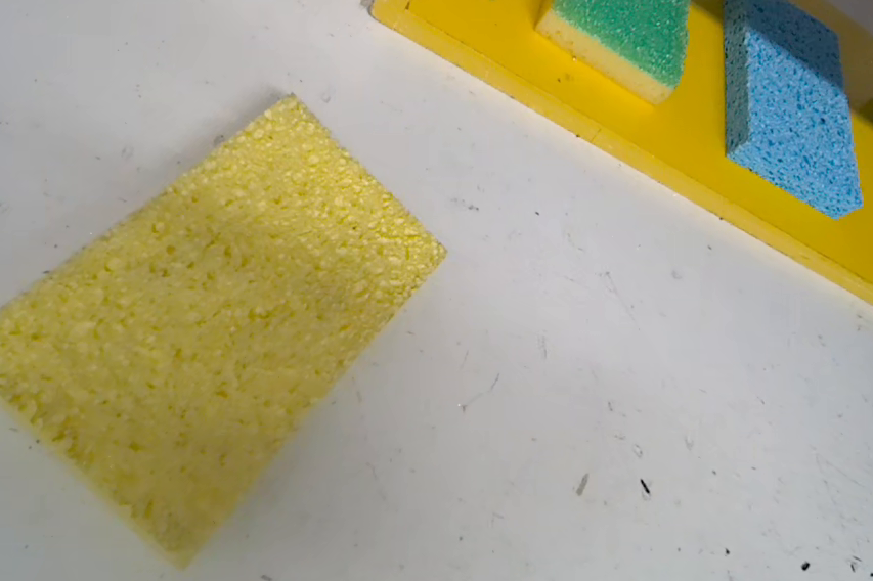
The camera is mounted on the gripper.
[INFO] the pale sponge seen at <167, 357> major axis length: 12 cm
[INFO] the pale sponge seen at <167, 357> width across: 7 cm
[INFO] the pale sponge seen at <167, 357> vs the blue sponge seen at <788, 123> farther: the blue sponge
